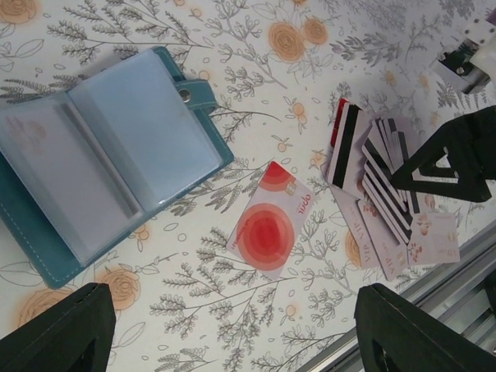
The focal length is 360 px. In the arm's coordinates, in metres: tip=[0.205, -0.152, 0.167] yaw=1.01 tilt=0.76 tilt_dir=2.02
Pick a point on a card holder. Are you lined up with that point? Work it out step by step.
Card holder: at (26, 211)
Where the gripper would land if lowered straight down: (127, 266)
Gap right in the image ≈ -0.061 m
Gap up in the image ≈ 0.033 m
Image right, in the arm's axes = (cos(yaw), sin(yaw)) = (cos(1.01), sin(1.01)) = (0.532, 0.847)
Image up, in the arm's axes = (-sin(yaw), cos(yaw)) = (-0.847, 0.532)
Move = gap right × image right + gap up × image up = -0.061 × (0.532, 0.847) + 0.033 × (-0.847, 0.532) = (-0.060, -0.034) m
Goal = tip + move = (0.205, -0.152) + (-0.060, -0.034) = (0.145, -0.186) m
Distance to move = √((-0.060)² + (-0.034)²) = 0.069 m
Lined up (within 0.02 m)? 0.069 ≥ 0.02, so no
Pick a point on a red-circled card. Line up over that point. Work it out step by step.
Red-circled card: at (275, 215)
Where the gripper would land if lowered straight down: (127, 266)
Gap right in the image ≈ 0.118 m
Gap up in the image ≈ 0.038 m
Image right, in the arm's axes = (cos(yaw), sin(yaw)) = (cos(1.01), sin(1.01)) = (0.532, 0.847)
Image up, in the arm's axes = (-sin(yaw), cos(yaw)) = (-0.847, 0.532)
Move = gap right × image right + gap up × image up = 0.118 × (0.532, 0.847) + 0.038 × (-0.847, 0.532) = (0.031, 0.120) m
Goal = tip + move = (0.205, -0.152) + (0.031, 0.120) = (0.236, -0.032) m
Distance to move = √(0.031² + 0.120²) = 0.124 m
Lined up before moving (within 0.02 m)? 0.124 ≥ 0.02, so no
